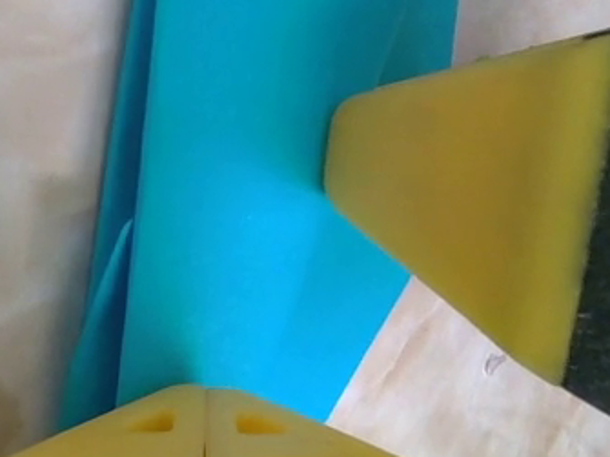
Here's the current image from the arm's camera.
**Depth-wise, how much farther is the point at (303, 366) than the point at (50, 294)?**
Roughly 4.3 centimetres.

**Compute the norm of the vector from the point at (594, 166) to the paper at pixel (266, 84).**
Roughly 6.2 centimetres.

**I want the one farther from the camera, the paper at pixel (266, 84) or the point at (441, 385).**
The point at (441, 385).

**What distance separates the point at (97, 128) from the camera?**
Roughly 9.0 centimetres.

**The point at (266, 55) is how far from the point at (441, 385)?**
Roughly 10.4 centimetres.

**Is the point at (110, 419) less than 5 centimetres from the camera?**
No.

